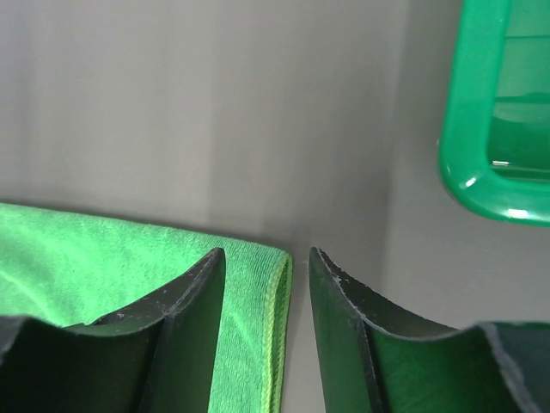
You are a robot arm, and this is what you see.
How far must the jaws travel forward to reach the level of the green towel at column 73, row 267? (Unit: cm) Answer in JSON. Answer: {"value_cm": 3}
